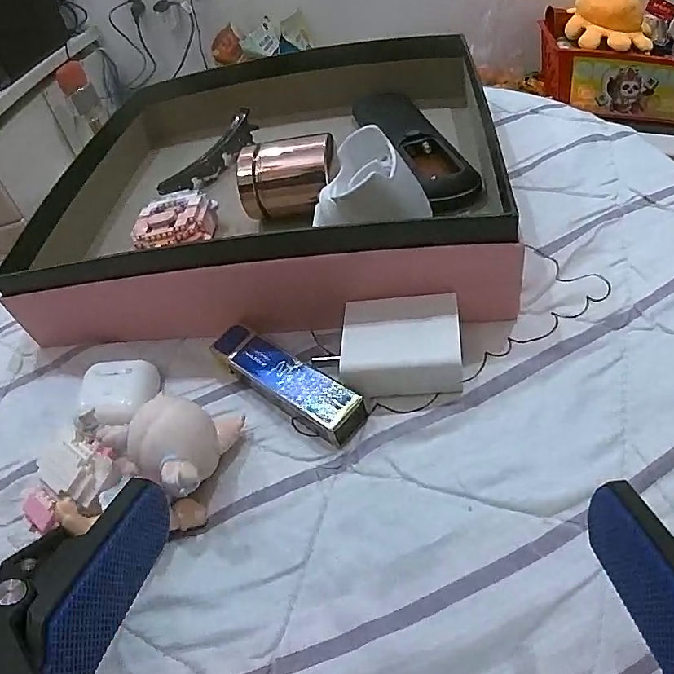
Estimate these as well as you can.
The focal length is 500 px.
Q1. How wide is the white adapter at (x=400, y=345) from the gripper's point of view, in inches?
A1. 1.9 inches

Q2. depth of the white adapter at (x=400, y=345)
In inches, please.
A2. 8.0 inches

